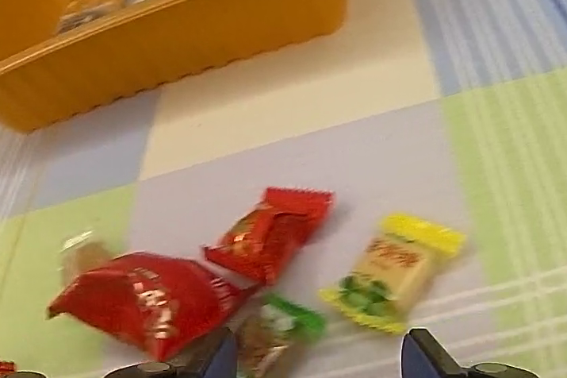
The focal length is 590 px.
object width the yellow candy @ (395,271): 2.6cm
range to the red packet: 18.6cm
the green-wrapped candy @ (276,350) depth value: 18.4cm
